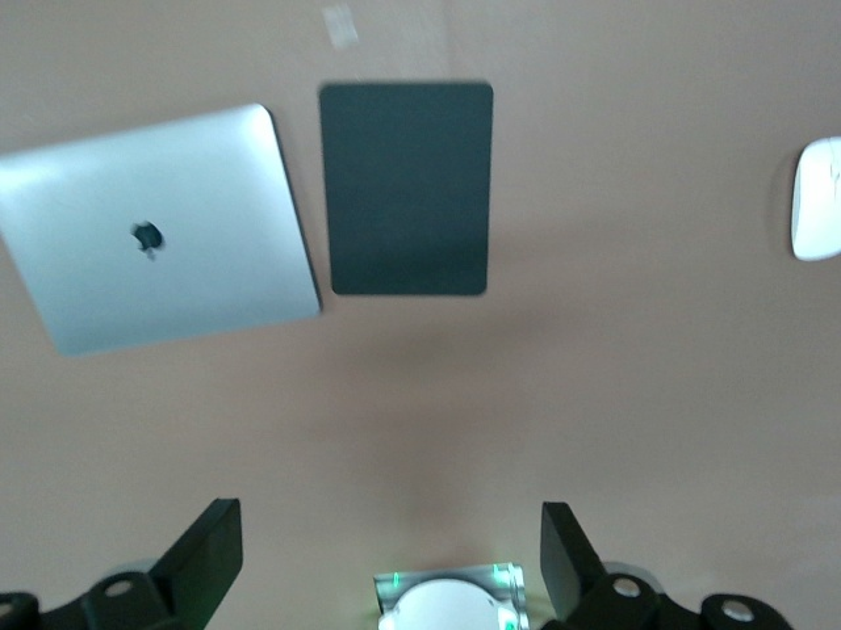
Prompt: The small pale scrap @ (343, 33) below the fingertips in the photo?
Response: No.

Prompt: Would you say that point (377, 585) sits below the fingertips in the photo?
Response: Yes.

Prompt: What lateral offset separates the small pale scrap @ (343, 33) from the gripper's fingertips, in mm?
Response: Roughly 63 millimeters left.

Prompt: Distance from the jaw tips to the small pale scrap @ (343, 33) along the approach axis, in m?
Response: Close to 0.319 meters.

